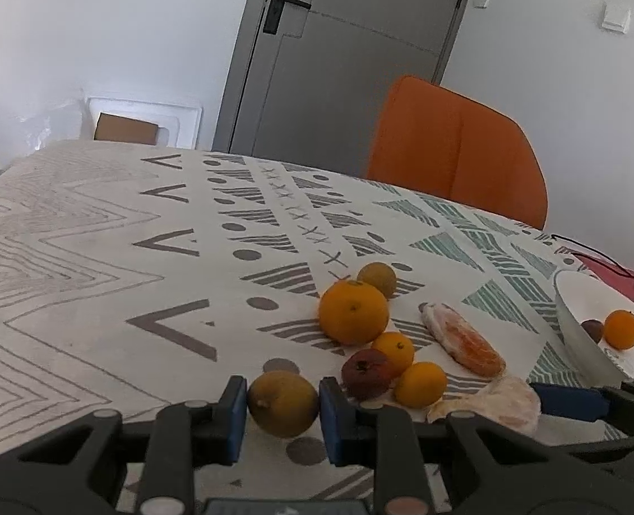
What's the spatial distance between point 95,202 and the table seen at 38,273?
104mm

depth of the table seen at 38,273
195mm

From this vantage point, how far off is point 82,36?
1230mm

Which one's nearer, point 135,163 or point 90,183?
point 90,183

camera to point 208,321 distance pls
207mm

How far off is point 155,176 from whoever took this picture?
353mm

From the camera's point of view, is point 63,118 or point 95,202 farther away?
point 63,118

